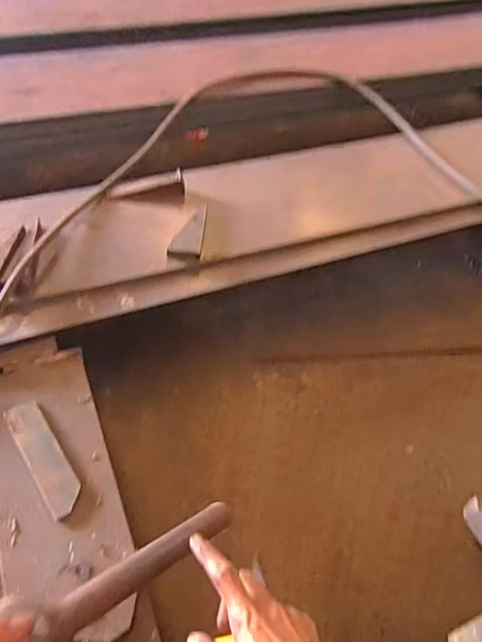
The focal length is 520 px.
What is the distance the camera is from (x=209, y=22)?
7.681ft

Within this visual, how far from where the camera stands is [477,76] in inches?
94.51

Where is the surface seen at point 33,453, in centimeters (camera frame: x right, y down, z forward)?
(-34.7, 22.2, 83.6)

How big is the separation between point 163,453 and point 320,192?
81.1cm

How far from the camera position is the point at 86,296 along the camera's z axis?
109.9 centimetres

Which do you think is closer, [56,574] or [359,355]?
[56,574]

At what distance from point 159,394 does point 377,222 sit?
73.3 centimetres

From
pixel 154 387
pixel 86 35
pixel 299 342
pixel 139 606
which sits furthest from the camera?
pixel 86 35

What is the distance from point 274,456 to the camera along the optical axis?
1367 mm

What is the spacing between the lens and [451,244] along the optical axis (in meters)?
1.911

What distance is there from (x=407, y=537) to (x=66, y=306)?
3.107ft

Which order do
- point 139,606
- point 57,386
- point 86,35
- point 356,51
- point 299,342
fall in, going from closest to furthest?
point 139,606, point 57,386, point 299,342, point 86,35, point 356,51

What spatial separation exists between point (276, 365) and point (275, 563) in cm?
60.1

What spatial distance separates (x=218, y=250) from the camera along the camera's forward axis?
4.081 ft

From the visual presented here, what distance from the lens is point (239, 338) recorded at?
1610mm

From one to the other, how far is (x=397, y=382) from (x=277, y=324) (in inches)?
16.33

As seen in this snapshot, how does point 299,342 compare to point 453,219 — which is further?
point 299,342

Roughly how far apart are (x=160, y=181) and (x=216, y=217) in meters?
0.186

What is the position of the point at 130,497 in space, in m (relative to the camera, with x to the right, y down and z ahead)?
(-0.254, 0.404, 1.140)

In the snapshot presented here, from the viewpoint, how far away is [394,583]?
1131 millimetres

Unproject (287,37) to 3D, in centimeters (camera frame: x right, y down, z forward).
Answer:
(19.0, -116.8, 238.9)

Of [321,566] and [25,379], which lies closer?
[25,379]

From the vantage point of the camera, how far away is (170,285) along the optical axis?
1.139 meters
